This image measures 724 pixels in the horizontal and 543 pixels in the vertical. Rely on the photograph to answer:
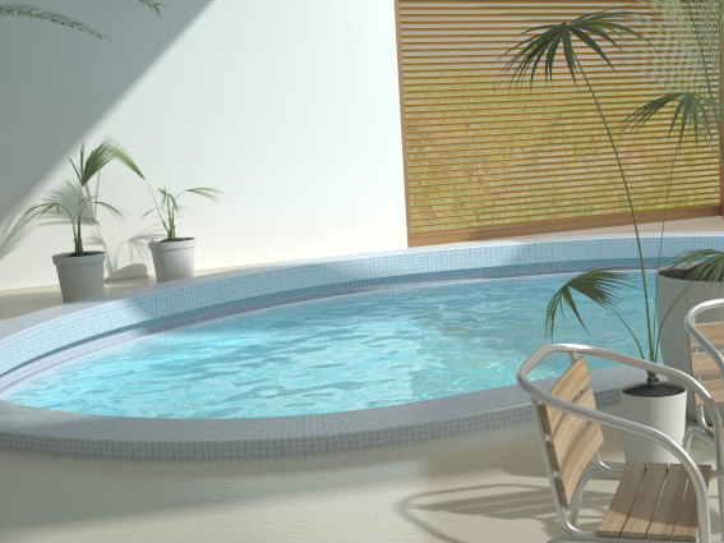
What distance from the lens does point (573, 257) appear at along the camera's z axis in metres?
11.0

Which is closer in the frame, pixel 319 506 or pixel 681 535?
pixel 681 535

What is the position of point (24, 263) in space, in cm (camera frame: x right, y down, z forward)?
(-293, -6, 1023)

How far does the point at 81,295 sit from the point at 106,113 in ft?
6.14

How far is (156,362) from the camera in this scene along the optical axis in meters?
8.07

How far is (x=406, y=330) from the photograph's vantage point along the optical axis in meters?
8.65

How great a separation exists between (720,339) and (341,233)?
7877mm

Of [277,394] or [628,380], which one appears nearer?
[628,380]

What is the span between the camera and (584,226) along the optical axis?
40.9 feet

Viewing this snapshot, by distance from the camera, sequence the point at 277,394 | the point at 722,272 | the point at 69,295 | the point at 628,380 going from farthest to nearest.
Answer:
the point at 69,295 → the point at 277,394 → the point at 628,380 → the point at 722,272

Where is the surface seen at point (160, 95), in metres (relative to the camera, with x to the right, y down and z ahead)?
(-1.80, -1.58, 10.50)

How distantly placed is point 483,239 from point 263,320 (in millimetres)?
3367

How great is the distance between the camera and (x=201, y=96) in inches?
418

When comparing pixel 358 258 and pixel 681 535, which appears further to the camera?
pixel 358 258

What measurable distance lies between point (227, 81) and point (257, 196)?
1.09m

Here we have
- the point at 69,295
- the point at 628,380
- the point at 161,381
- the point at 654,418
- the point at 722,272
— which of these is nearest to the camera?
the point at 654,418

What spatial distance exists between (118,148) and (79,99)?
0.53 metres

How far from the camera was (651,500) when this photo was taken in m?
2.87

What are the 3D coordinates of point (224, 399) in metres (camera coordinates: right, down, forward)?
(-0.82, 0.77, 6.85)

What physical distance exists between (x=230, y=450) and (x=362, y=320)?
4.53m

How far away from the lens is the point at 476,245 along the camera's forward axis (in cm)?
1092

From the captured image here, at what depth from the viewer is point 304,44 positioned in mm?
10927

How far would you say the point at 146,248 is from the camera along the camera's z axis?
10.6 metres
